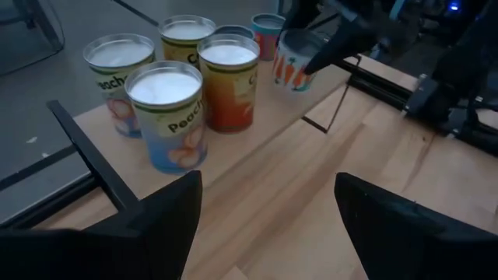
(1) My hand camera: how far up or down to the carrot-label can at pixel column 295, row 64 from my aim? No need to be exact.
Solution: Up 0.04m.
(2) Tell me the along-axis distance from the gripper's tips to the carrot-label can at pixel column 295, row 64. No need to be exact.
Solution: Approx. 0.23m.
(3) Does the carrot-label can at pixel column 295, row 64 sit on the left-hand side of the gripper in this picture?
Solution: No.
